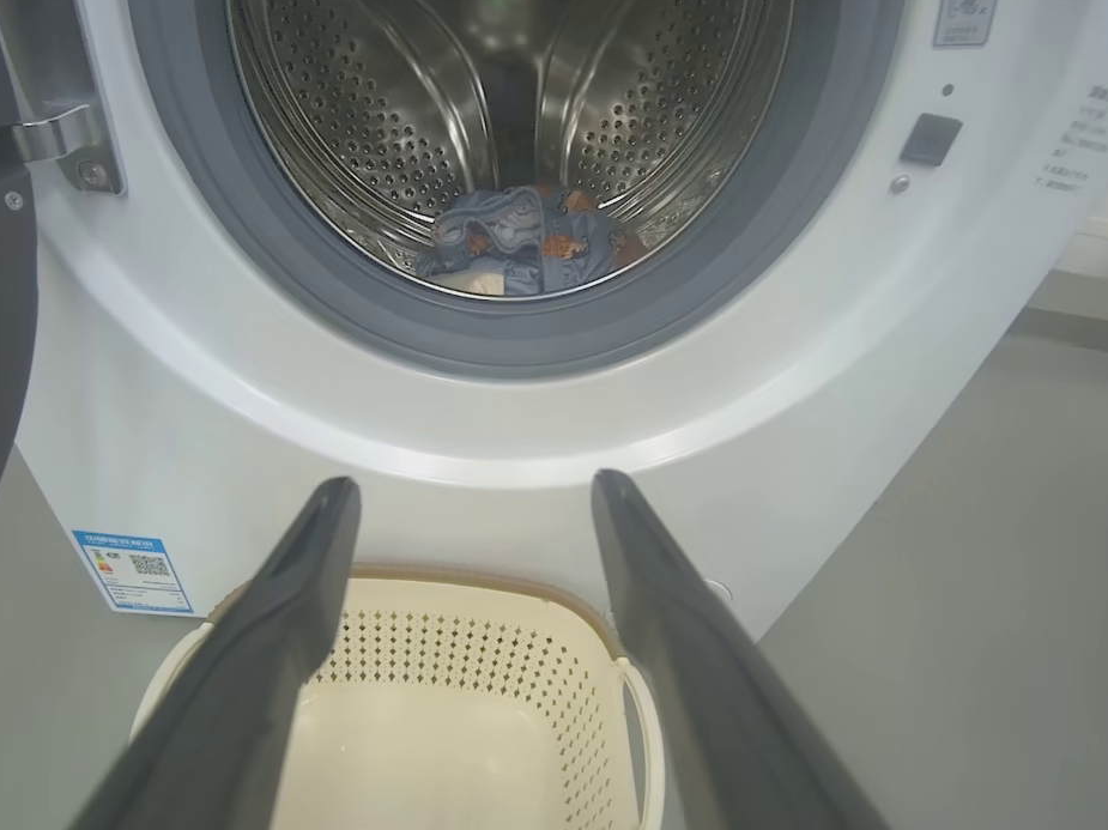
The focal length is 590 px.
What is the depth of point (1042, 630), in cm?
60.2
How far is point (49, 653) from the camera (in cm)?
47.3
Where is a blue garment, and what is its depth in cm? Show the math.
Pixel: (532, 232)
Edge pixels: (435, 240), (625, 240)
Apparent size = 625 - 435 = 190 px
Physical size ~ 15.5 cm
Depth = focal length * physical size / apparent size = 590 * 15.5 / 190 = 48.1 cm
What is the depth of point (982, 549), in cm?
68.6
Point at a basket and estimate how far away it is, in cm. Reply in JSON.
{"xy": [458, 729], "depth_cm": 46.7}
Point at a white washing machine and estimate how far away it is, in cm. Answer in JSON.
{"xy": [841, 133], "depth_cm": 26.6}
